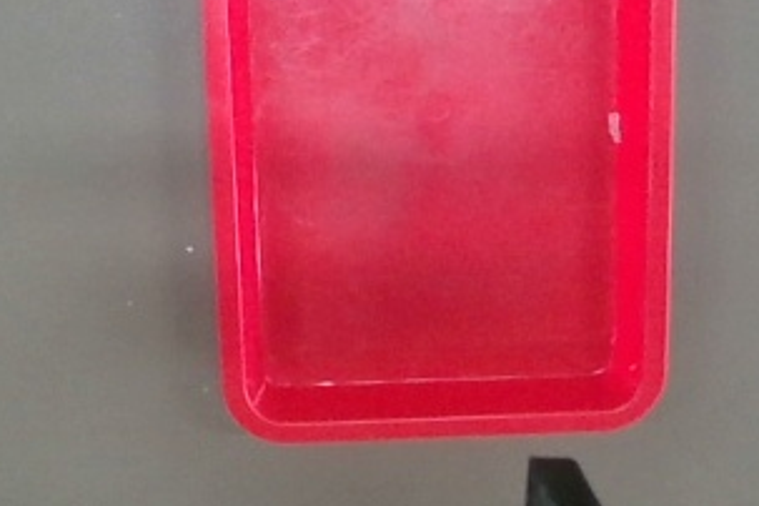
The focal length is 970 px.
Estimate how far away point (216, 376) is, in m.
0.608
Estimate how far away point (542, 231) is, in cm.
59.4
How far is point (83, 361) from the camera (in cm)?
60.6
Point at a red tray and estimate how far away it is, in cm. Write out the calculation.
Location: (444, 43)
Opposite edges: (213, 159), (669, 144)
Apparent span = √((669 - 213)² + (159 - 144)²) = 456 px
True span ≈ 26.4 cm
Distance from the camera = focal length · true span / apparent span = 970 · 26.4 / 456 = 56.2 cm
